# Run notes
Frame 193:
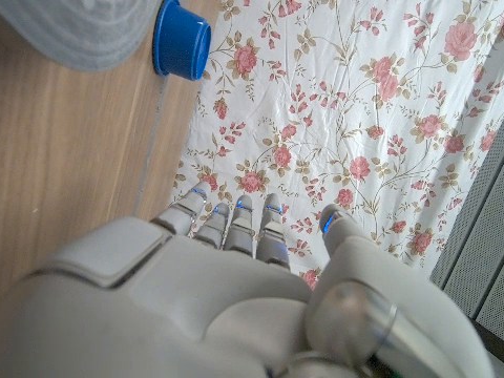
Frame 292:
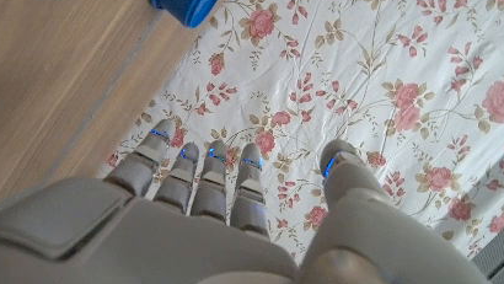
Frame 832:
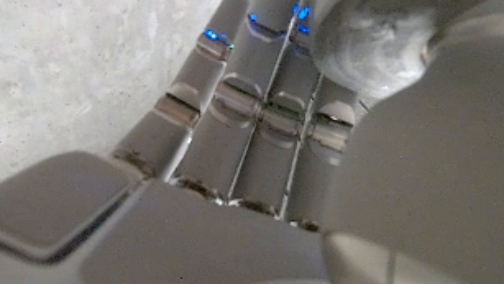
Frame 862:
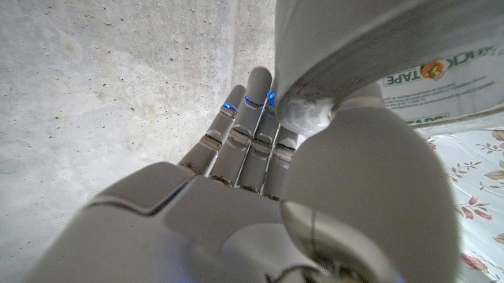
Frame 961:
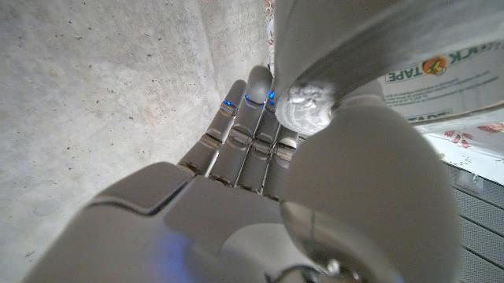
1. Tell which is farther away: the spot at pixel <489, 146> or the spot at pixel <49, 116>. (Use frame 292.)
That would be the spot at pixel <489, 146>.
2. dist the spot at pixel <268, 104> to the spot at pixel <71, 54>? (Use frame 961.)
The distance is about 54 centimeters.
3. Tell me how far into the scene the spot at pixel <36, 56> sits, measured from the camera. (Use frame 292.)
19 centimeters from the camera.
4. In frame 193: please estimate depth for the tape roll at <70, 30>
The camera is 8 centimeters from the tape roll at <70, 30>.
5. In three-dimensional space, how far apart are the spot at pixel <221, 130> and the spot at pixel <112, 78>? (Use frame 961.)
Estimated: 54 centimeters.
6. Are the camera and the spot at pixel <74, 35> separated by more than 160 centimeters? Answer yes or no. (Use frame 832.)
no
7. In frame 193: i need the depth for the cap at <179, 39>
It's about 26 centimeters away.
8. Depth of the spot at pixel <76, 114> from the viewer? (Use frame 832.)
Its depth is about 91 centimeters.
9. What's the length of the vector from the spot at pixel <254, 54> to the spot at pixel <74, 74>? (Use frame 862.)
Best guess: 54 centimeters.
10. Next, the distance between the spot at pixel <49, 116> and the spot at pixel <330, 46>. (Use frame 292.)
They're about 56 centimeters apart.
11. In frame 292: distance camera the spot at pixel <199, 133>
Depth: 64 centimeters.
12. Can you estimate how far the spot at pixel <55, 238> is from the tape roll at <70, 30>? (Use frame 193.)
Roughly 16 centimeters.
